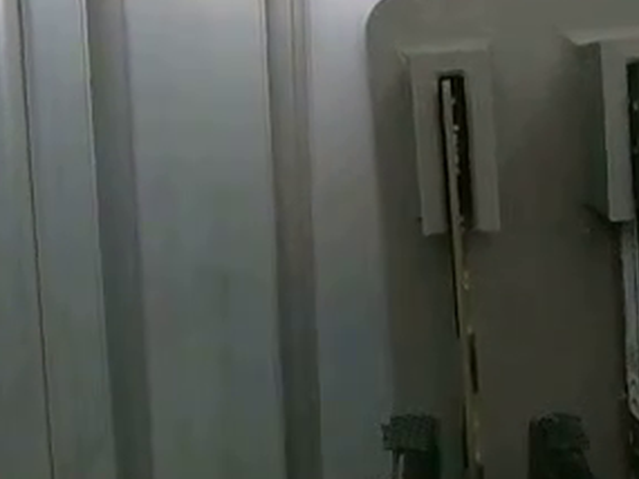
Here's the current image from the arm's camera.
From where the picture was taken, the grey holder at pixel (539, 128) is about 18 centimeters away.
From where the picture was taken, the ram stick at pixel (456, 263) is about 17 centimeters away.
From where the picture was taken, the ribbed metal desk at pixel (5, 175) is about 21 centimeters away.
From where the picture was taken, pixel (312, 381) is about 21 centimeters away.
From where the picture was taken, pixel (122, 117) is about 20 centimeters away.
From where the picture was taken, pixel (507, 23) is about 18 centimeters away.
